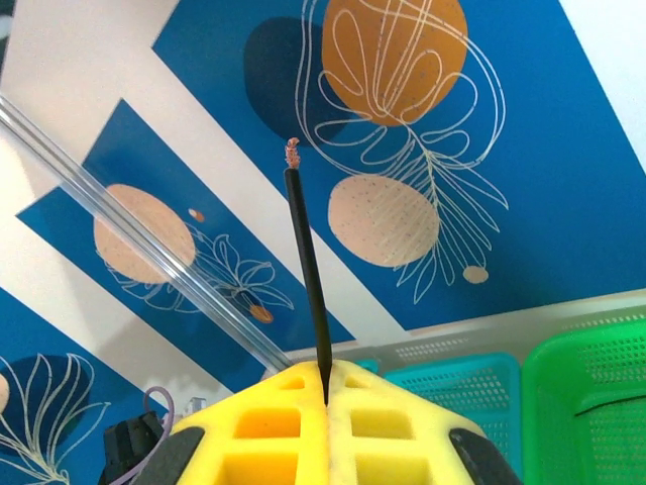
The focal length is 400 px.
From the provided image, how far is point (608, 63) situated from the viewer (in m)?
0.353

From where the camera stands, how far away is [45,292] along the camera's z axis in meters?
0.725

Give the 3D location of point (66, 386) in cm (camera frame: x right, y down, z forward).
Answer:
(-45.8, 25.8, 70.5)

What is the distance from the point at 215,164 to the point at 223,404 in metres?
0.612

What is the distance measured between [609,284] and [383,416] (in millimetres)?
560

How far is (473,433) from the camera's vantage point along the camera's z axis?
0.063 meters

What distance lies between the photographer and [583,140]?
40.3 cm

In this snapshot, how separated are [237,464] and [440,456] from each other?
0.031 m

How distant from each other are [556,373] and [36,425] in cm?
82.6

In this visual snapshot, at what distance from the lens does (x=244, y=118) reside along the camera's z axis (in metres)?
0.559

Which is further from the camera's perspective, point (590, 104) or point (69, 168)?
point (69, 168)

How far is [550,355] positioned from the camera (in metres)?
0.549

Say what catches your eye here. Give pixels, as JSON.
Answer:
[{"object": "black cable", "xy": [308, 273]}]

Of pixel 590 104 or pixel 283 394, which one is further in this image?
pixel 590 104

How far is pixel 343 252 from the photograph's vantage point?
66.1 cm

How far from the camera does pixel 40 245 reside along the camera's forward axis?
74.1 cm

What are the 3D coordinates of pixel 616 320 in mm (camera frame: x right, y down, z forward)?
(399, 106, 530)
